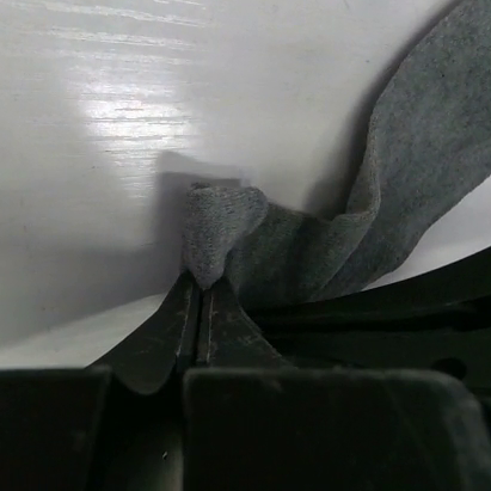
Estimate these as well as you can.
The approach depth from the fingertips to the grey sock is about 2.4 inches.
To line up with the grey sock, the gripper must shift right.
